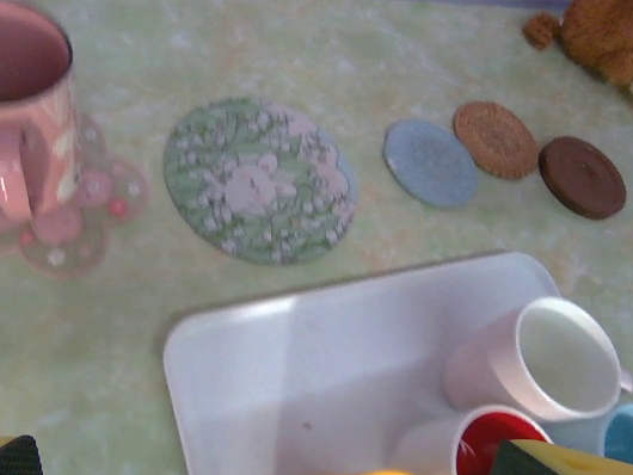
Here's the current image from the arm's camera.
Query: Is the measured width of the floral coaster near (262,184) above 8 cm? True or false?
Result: True
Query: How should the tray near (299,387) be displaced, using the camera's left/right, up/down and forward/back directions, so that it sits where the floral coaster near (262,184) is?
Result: Left: 2.8 cm, then up: 16.9 cm, then forward: 6.7 cm
